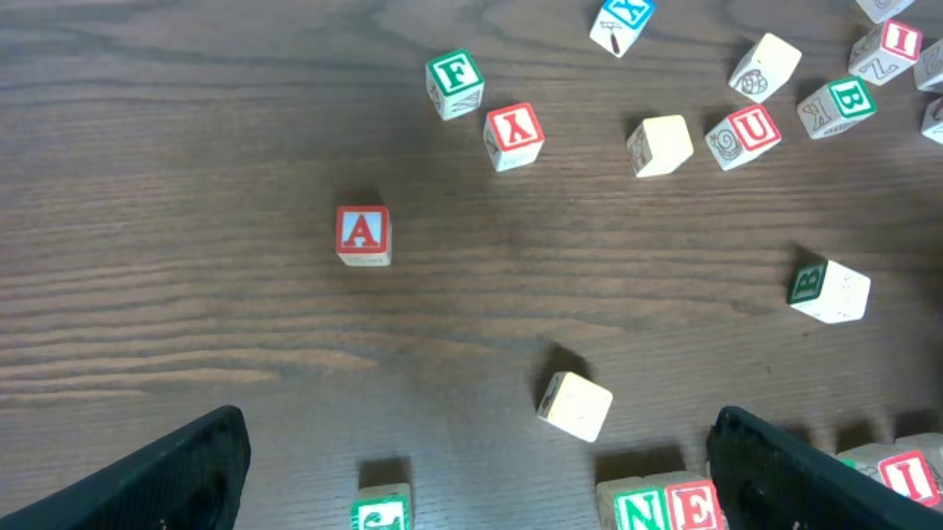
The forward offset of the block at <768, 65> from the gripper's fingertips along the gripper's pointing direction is 300 mm.
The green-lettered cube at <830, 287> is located 309 mm from the end effector's fingertips.
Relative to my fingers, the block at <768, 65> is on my right.
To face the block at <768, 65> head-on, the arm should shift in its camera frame up.
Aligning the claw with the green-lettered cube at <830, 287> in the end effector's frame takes 228 mm right and 74 mm down.
